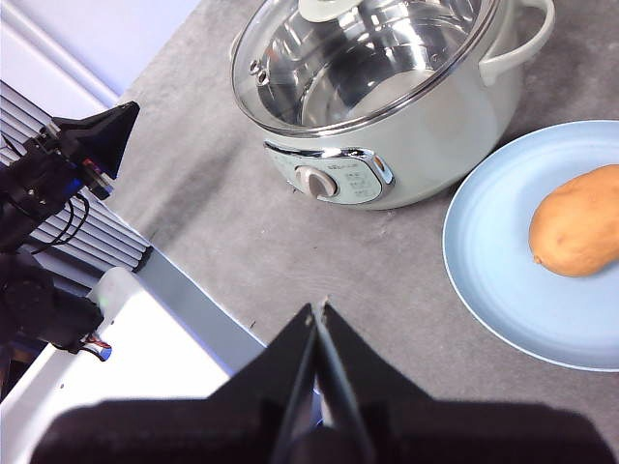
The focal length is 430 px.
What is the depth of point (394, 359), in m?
0.36
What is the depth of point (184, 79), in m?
0.72
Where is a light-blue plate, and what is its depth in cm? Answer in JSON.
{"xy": [493, 271], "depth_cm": 35.4}
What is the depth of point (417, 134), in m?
0.33
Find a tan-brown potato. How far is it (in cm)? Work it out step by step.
Location: (578, 221)
Opposite edges: (574, 178), (574, 276)
Apparent size = 276 - 178 = 98 px
True size ~ 6.9 cm
Distance from the camera = focal length * true size / apparent size = 430 * 6.9 / 98 = 30.3 cm
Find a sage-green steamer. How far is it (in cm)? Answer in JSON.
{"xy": [426, 145], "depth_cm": 33.9}
